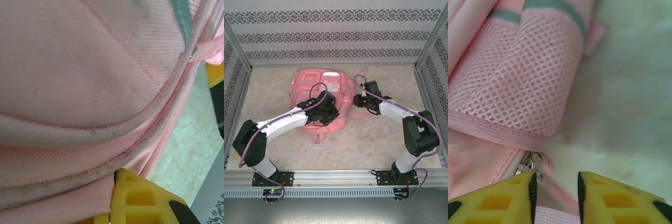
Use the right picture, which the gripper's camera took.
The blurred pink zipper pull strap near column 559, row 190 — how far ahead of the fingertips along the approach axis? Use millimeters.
Approx. 47 millimeters
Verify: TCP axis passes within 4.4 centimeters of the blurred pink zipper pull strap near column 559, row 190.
No
